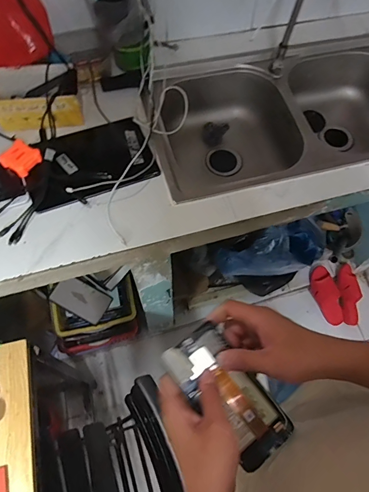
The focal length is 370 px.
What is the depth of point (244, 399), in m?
0.404
